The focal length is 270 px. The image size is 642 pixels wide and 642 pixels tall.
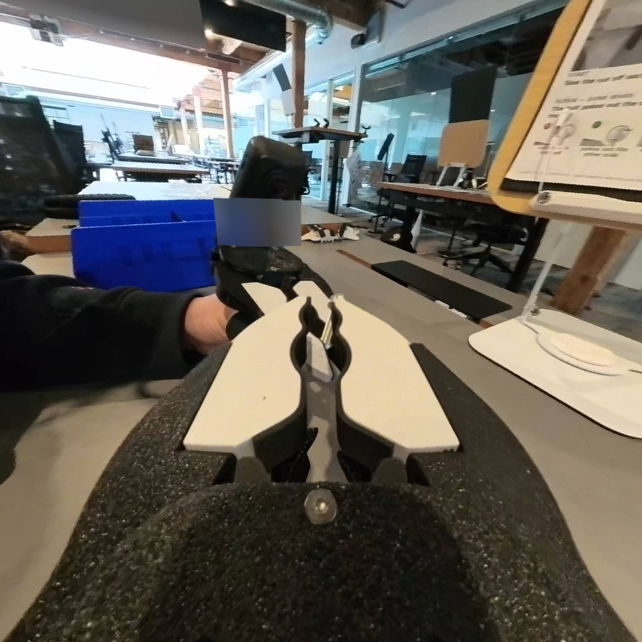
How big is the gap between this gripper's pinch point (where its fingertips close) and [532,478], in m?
0.106

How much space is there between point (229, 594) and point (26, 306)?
307 mm

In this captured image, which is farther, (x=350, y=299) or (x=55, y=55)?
(x=55, y=55)

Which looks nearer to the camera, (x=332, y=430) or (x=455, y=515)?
(x=455, y=515)

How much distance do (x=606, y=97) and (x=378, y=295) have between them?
314 millimetres

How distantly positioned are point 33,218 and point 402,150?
502.4 cm

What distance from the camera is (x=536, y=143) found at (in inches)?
11.92

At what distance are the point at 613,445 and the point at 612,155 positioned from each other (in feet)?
0.880

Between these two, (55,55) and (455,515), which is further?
(55,55)

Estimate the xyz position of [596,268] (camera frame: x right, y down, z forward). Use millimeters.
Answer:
(1853, -355, 1815)

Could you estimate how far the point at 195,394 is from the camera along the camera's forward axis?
0.075 meters

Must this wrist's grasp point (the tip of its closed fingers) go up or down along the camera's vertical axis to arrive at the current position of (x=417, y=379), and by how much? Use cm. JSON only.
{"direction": "down", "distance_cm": 2.7}

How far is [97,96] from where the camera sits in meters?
4.863

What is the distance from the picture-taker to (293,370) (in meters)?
0.083

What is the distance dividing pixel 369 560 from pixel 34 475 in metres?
0.239

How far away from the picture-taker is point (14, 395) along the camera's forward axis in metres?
0.226

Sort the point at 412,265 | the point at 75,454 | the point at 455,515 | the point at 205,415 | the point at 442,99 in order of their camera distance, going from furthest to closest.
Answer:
1. the point at 442,99
2. the point at 412,265
3. the point at 75,454
4. the point at 205,415
5. the point at 455,515

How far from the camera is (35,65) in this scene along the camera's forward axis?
435.1 centimetres

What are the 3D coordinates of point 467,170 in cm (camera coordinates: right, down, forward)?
(108.7, -112.0, 200.2)

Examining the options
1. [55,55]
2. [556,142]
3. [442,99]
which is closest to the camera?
[556,142]

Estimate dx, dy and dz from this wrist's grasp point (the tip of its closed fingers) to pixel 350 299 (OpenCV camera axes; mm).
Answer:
(47, -24, 283)

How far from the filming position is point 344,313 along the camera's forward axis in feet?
0.366

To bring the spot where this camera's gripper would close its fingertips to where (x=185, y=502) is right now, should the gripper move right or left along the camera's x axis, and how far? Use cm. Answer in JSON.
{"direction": "left", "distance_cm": 2.5}

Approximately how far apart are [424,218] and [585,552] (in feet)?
16.804

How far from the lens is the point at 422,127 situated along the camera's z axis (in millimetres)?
4202

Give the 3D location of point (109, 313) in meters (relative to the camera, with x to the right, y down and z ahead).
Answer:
(-0.187, -0.006, 0.238)

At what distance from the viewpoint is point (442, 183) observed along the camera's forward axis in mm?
1952
